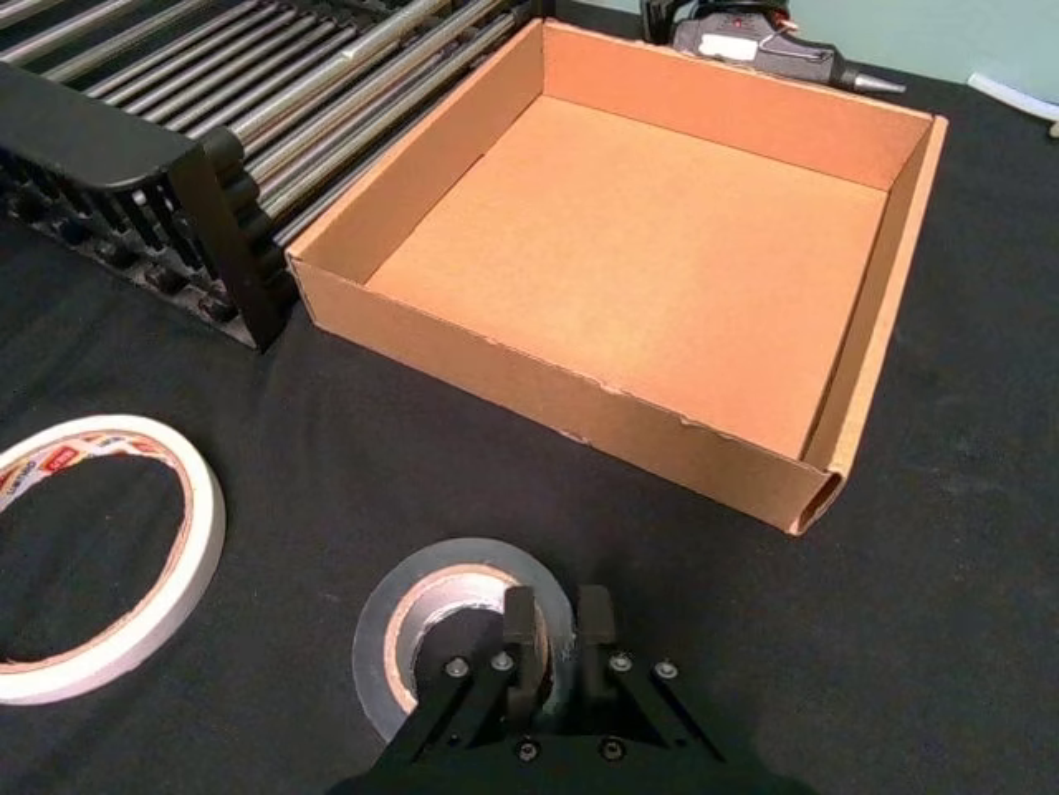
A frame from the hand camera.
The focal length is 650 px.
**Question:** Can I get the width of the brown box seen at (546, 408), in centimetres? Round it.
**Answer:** 20 centimetres

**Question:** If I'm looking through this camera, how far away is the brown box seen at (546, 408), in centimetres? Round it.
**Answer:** 23 centimetres

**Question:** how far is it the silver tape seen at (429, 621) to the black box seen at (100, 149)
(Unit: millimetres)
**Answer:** 170 millimetres

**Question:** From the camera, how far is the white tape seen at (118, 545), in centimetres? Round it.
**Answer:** 21 centimetres

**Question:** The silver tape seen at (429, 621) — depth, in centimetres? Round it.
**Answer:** 19 centimetres

